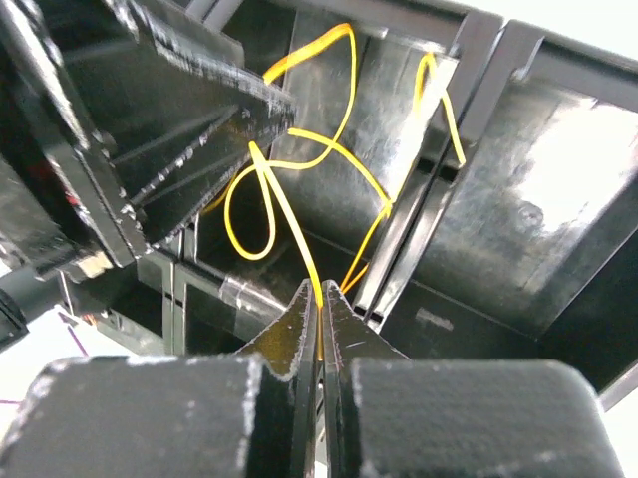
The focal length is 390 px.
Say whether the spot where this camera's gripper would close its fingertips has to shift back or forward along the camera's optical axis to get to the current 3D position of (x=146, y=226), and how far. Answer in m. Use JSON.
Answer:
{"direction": "back", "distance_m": 0.026}

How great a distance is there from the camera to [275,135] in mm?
156

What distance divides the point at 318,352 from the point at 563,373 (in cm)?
5.6

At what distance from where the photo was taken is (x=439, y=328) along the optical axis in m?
0.253

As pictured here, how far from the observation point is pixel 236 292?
240 millimetres

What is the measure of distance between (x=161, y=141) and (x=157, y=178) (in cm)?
1.2

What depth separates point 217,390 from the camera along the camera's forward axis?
0.033m

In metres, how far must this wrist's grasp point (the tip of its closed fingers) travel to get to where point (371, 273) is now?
0.054

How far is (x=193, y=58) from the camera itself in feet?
0.344

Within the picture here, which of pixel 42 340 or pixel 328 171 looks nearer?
pixel 328 171

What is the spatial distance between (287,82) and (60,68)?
0.182 meters

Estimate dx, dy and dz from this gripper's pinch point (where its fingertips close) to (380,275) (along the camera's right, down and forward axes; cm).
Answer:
(3.0, 0.0, 4.6)

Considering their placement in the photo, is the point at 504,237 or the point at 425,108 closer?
the point at 425,108

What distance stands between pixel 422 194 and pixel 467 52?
0.061m

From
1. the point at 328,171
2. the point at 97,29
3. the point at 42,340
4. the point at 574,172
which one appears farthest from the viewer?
the point at 42,340

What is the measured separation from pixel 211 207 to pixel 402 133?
12.4 cm

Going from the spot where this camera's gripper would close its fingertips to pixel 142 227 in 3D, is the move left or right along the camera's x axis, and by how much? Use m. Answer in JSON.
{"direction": "left", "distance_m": 0.055}

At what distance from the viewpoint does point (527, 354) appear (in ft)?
0.832

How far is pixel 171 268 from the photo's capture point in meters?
0.251

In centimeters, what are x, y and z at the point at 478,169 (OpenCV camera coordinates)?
(9.0, -4.2, 22.7)

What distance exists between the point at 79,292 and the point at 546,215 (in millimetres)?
377

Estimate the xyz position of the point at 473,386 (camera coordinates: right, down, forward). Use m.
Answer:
(0.013, 0.012, 0.033)

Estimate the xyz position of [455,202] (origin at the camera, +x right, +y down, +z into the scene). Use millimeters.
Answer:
(82, -24, 241)

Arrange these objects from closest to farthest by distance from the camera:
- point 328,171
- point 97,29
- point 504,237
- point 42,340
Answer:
point 97,29
point 504,237
point 328,171
point 42,340

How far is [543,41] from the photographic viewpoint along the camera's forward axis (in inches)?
6.41

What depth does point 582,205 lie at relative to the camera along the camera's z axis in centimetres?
21.5

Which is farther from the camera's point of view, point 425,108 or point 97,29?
point 425,108
